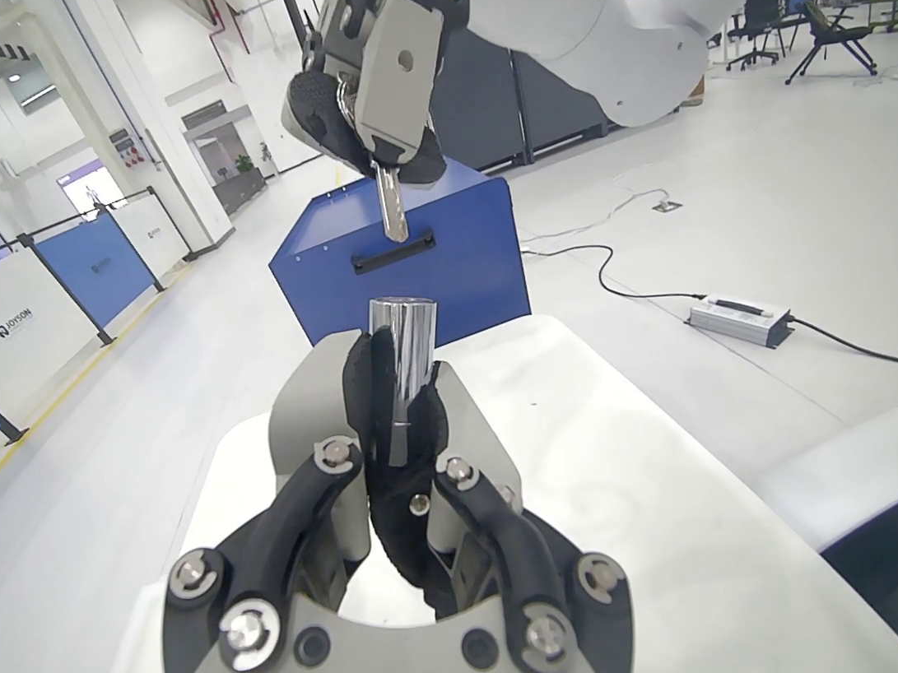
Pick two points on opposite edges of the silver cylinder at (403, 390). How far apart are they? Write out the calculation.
Actual size ≈ 4.8 cm
Opposite edges: (403, 298), (403, 465)
Size in the image = 465 - 298 = 167 px
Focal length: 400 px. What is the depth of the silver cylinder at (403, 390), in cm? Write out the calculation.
Distance = focal length × actual size / size in the image = 400 × 4.8 / 167 = 11.5 cm
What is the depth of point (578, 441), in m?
0.43
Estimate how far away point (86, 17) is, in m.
3.74
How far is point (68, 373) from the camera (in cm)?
354.1
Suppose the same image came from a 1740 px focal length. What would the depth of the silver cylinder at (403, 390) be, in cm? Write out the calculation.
Distance = focal length × actual size / size in the image = 1740 × 4.8 / 167 = 50.0 cm
